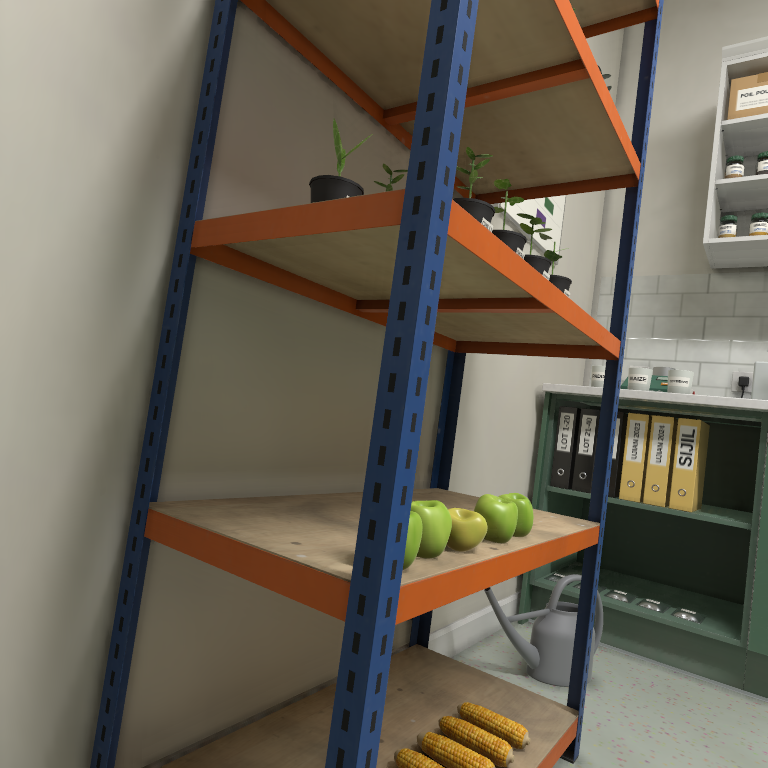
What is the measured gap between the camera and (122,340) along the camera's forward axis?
0.795 metres

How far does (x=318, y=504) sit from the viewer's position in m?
1.012

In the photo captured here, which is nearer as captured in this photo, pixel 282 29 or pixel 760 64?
pixel 282 29

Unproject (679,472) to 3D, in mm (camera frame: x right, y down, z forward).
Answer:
(1000, 300, 1878)

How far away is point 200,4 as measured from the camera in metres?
0.854

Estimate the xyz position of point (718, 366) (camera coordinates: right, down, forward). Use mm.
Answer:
(1398, -73, 2320)

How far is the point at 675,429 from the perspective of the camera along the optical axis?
1.948m

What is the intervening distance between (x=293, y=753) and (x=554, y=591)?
0.972 metres

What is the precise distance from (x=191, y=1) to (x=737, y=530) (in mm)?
2458

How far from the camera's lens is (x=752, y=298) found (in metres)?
2.281

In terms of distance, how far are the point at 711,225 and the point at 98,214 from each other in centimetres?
219.5

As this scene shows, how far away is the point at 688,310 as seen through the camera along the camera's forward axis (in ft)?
7.912

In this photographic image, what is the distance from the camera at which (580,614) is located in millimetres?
1285

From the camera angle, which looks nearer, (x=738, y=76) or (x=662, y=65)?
(x=738, y=76)

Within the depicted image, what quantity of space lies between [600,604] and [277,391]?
1.295 metres

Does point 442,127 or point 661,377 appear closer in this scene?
point 442,127

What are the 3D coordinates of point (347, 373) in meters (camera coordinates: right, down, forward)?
(-0.080, -0.023, 1.210)

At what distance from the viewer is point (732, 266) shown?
2.317 m

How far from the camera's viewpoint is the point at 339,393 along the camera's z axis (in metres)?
1.193

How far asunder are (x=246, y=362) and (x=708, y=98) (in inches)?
101.34

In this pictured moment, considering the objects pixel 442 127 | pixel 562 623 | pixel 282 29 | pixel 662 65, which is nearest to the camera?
pixel 442 127

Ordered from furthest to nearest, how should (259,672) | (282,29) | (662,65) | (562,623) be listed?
(662,65) → (562,623) → (259,672) → (282,29)

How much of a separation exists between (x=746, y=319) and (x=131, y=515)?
7.930 feet
